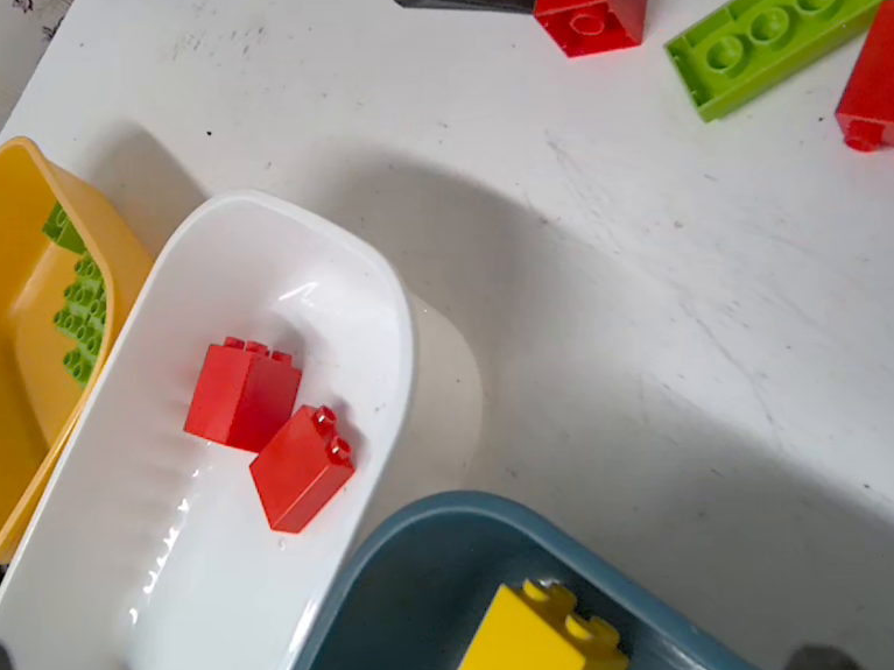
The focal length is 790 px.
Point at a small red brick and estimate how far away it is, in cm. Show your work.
Pixel: (588, 14)
Opposite edges: (534, 11), (642, 27)
Span in the image = √((642 - 534)² + (27 - 11)²) = 109 px
Actual span ≈ 4.2 cm
Depth = focal length · actual span / span in the image = 790 · 4.2 / 109 = 30.4 cm
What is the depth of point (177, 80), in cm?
53.0
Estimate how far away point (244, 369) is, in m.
0.34
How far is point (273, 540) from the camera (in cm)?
34.1
